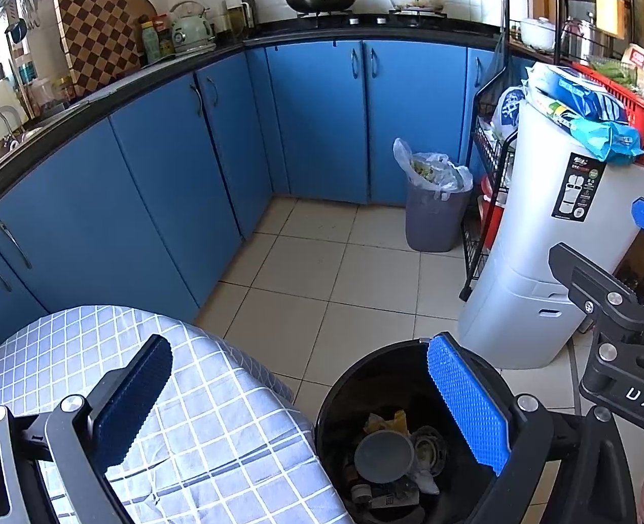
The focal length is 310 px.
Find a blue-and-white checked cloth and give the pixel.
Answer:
(209, 460)

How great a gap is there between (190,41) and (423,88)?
0.988 m

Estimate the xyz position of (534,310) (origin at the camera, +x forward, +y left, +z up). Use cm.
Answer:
(64.0, -52.8, -12.3)

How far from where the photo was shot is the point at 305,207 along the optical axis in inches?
57.84

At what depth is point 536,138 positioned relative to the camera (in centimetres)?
43.1

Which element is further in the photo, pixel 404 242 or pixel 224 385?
pixel 404 242

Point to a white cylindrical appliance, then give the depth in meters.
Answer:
(520, 223), 0.556 meters

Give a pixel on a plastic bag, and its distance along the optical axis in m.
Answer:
(451, 179), 0.995 m

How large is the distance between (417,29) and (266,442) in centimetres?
120.5

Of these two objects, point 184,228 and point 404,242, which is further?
point 404,242

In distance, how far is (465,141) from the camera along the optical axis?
3.512 feet

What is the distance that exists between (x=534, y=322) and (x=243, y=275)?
3.280 ft

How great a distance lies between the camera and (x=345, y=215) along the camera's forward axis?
4.607 ft

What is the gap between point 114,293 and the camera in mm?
638

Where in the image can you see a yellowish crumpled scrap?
(401,424)

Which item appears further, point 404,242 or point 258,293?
point 404,242

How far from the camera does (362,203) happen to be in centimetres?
140.7

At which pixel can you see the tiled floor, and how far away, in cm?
[341,283], 112.9 cm

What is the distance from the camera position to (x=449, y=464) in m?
0.398

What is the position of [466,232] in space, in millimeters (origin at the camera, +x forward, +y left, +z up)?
(1070, -536, 104)

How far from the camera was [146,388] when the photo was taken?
8.1 centimetres

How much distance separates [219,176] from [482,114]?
37.52 inches
